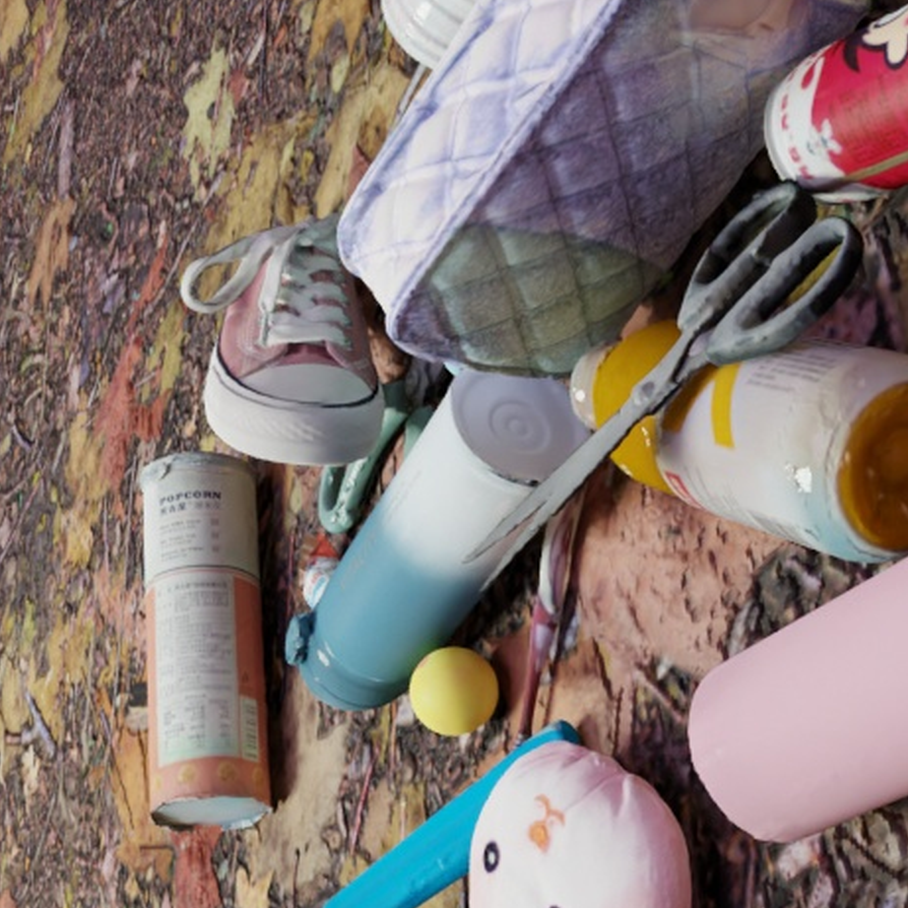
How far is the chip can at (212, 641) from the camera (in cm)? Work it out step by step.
Opposite edges: (200, 453), (210, 825)
Physical size across the view ≈ 21.7 cm
Size in the image = √((210 - 200)² + (825 - 453)²) = 372 px
Focal length ≈ 1810 px
Depth = focal length × physical size / size in the image = 1810 × 21.7 / 372 = 105.6 cm
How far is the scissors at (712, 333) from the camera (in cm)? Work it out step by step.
Opposite edges: (478, 564), (827, 218)
Physical size across the view ≈ 16.3 cm
Size in the image = √((827 - 478)² + (564 - 218)²) = 491 px
Depth = focal length × physical size / size in the image = 1810 × 16.3 / 491 = 60.1 cm
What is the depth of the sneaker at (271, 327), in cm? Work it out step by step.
Opposite edges: (259, 232), (306, 466)
Physical size across the view ≈ 12.3 cm
Size in the image = √((306 - 259)² + (466 - 232)²) = 239 px
Depth = focal length × physical size / size in the image = 1810 × 12.3 / 239 = 93.2 cm
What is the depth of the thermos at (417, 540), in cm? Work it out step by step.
Opposite edges: (541, 378), (324, 703)
Physical size across the view ≈ 17.6 cm
Size in the image = √((541 - 324)² + (703 - 378)²) = 391 px
Depth = focal length × physical size / size in the image = 1810 × 17.6 / 391 = 81.5 cm
